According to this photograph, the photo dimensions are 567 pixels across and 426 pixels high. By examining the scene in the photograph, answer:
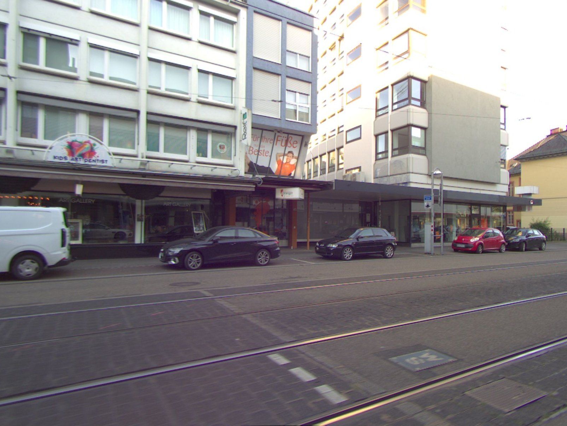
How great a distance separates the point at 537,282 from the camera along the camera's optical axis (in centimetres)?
837

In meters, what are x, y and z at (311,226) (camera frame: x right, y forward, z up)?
(1.84, 22.73, -0.86)

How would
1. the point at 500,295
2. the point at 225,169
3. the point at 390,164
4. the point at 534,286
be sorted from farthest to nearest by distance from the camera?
the point at 390,164, the point at 225,169, the point at 534,286, the point at 500,295

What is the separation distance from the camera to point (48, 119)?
45.2 feet

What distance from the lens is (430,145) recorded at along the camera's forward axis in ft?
80.3

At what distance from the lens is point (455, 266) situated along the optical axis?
11.4 meters

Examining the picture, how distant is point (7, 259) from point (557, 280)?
1426cm

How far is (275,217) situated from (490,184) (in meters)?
19.3

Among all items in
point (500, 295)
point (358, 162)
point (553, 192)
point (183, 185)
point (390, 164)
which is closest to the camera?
point (500, 295)

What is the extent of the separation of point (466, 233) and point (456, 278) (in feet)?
43.9

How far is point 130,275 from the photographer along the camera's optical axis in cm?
1007

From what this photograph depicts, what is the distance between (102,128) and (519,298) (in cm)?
1532

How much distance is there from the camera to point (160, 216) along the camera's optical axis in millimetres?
32226

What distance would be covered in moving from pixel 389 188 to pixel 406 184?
5.10 feet

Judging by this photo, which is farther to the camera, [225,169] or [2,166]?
[225,169]

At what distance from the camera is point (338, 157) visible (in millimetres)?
31860

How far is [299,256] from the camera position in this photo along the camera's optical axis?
51.5 feet

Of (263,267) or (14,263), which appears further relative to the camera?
(263,267)

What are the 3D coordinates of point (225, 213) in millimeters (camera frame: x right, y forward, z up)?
(-3129, 19037, -50)

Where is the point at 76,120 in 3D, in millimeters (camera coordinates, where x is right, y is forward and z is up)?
(-8319, 14114, 3587)

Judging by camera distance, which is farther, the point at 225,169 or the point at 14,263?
the point at 225,169

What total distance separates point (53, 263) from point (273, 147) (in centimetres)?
1229

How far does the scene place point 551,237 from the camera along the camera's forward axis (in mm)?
34027
